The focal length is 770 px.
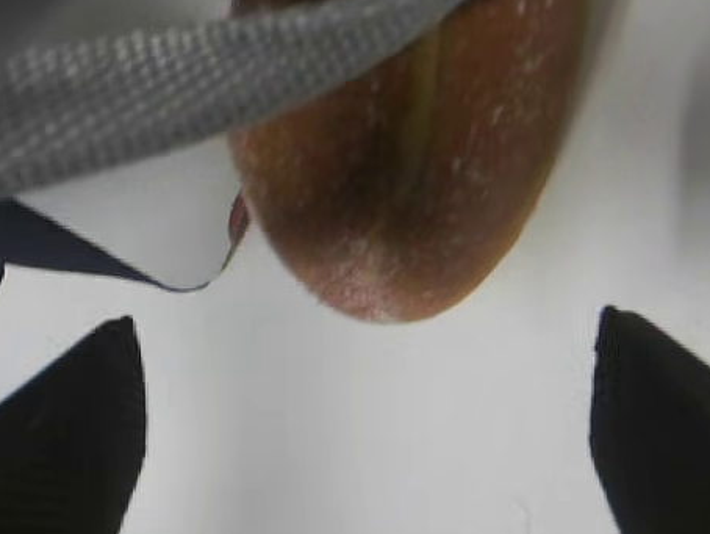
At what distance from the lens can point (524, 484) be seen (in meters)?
0.199

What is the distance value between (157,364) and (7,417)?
197 mm

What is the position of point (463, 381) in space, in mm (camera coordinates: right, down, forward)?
(29, 30, 204)

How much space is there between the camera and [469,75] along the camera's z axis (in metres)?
0.122

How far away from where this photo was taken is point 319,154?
0.433 feet

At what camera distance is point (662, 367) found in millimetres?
97

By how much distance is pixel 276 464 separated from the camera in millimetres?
254

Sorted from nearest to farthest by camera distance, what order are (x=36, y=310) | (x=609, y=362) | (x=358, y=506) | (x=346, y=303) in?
1. (x=609, y=362)
2. (x=346, y=303)
3. (x=358, y=506)
4. (x=36, y=310)

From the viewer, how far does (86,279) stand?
302mm

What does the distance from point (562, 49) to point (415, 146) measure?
3.0 cm

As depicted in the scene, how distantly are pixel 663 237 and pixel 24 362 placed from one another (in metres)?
0.276

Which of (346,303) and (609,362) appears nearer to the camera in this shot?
(609,362)

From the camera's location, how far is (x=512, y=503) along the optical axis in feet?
0.664

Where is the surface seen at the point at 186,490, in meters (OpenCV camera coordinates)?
(-0.060, 0.079, 0.285)

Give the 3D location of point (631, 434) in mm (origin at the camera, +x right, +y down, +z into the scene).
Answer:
(37, 22, 105)

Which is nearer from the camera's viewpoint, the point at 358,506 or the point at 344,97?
the point at 344,97

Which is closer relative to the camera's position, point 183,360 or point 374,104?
point 374,104

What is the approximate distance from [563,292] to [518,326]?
16 mm

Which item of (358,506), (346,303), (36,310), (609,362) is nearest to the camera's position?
(609,362)

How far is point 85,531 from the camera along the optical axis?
0.101 metres

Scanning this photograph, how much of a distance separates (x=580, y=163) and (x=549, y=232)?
1.8 centimetres

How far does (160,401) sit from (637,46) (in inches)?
8.05

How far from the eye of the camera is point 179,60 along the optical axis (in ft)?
0.319
